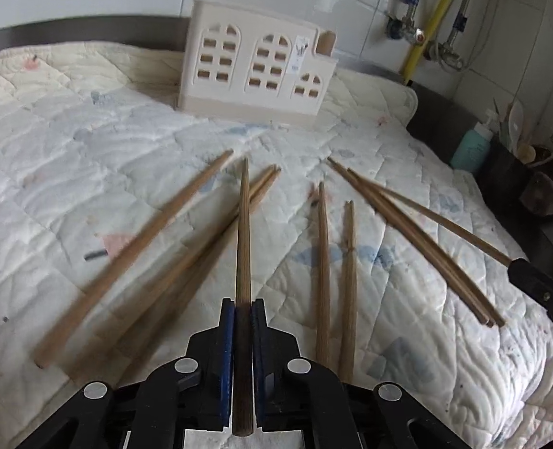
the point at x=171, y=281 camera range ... 15.5 centimetres
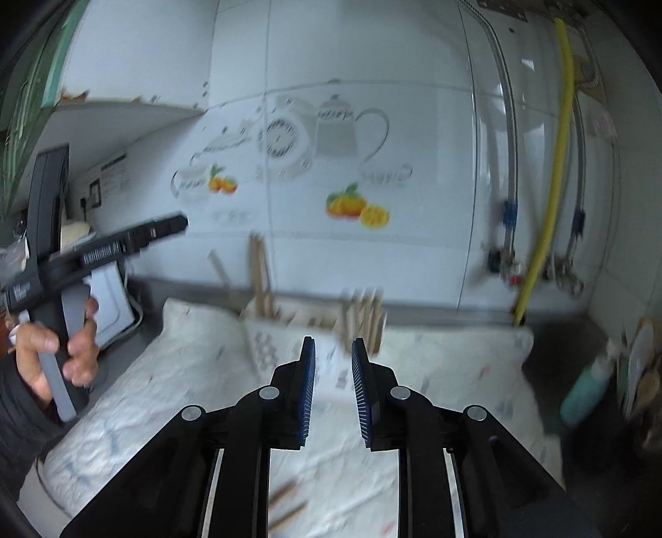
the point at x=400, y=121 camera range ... 30.9 centimetres
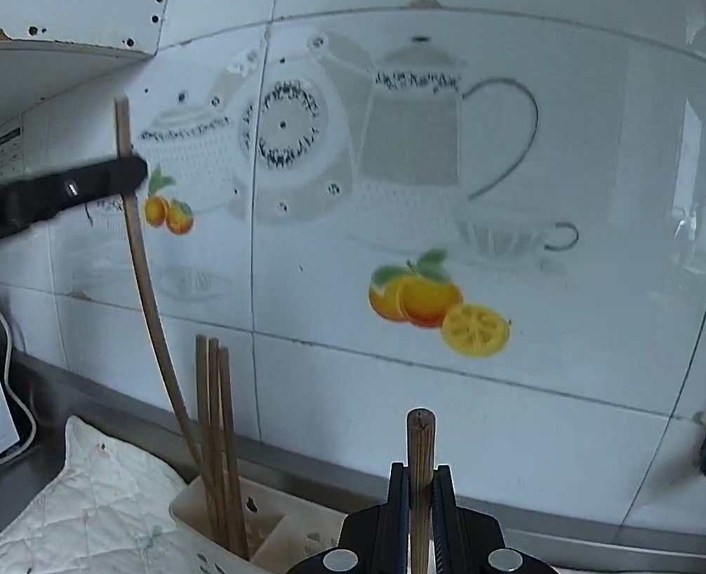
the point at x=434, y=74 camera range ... 25.4 centimetres
